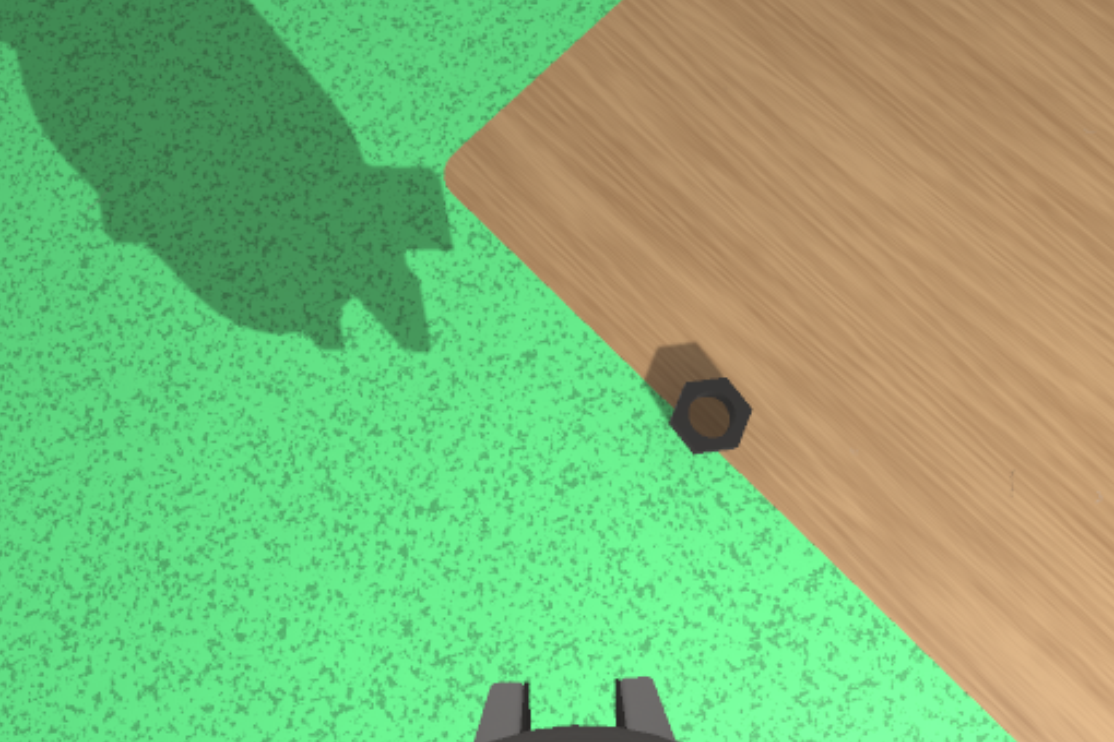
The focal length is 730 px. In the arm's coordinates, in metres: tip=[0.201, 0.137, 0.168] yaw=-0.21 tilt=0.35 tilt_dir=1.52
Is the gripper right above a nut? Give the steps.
Nut: at (732, 407)
Spot straight below the gripper: (587, 638)
Offset right in the image ≈ 0.056 m
Offset up in the image ≈ 0.082 m
Image right, in the arm's axes = (cos(yaw), sin(yaw)) = (cos(-0.21), sin(-0.21)) = (0.978, -0.208)
Image up, in the arm's axes = (-sin(yaw), cos(yaw)) = (0.208, 0.978)
Move = offset right × image right + offset up × image up = 0.056 × (0.978, -0.208) + 0.082 × (0.208, 0.978) = (0.072, 0.069) m
Target = tip + move = (0.201, 0.137) + (0.072, 0.069) = (0.273, 0.206) m
Length of the move = √(0.072² + 0.069²) = 0.100 m
Lined up (within 0.02 m)? 0.100 ≥ 0.02, so no
